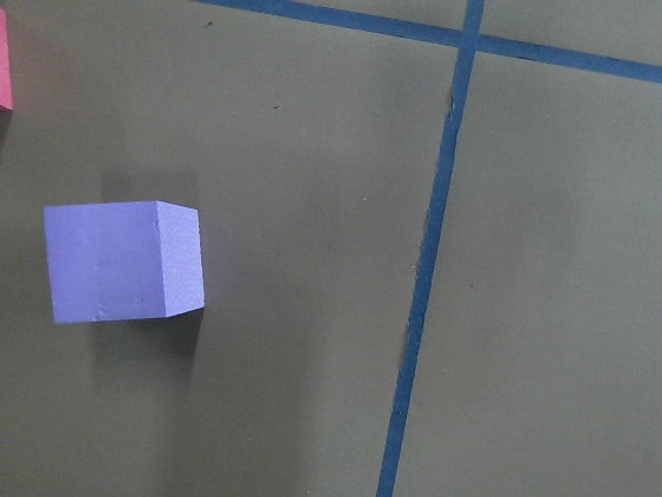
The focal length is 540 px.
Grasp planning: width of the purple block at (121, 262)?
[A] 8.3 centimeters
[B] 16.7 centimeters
A

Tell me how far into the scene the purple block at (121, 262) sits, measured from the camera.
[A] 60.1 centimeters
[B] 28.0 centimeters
B

